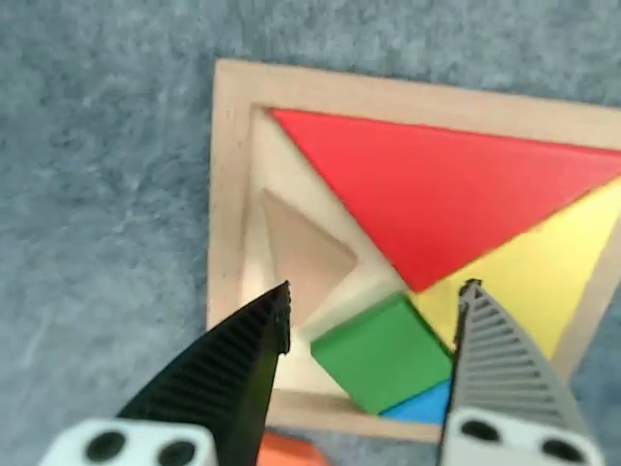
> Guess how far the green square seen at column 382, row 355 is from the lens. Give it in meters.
Roughly 0.141 m.
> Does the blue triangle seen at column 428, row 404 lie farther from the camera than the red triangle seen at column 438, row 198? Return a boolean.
True
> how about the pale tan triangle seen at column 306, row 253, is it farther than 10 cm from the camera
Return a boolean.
True
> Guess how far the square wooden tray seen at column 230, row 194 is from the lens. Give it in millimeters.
Roughly 121 mm.
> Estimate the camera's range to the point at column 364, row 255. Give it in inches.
Roughly 5.2 in.
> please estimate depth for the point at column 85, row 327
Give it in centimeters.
Roughly 15.3 cm.
